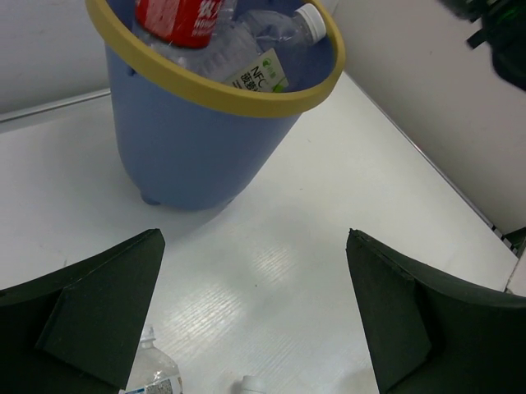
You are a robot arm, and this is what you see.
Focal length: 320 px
Input: Moving the bin seen at column 196, row 137 toward the wide white cap seen at column 316, row 28: is that a move to the left or to the right in this view?
Output: right
Input: Which way along the left-right axis of the frame is the hand from the red bottle?
Output: right
Input: Does a forward move of 100 mm take the gripper's fingertips past the wide white cap seen at column 316, row 28? Return a boolean.
Output: false
Input: Toward the bin seen at column 196, row 137 in the image: is the red bottle moved up or down?
Output: down
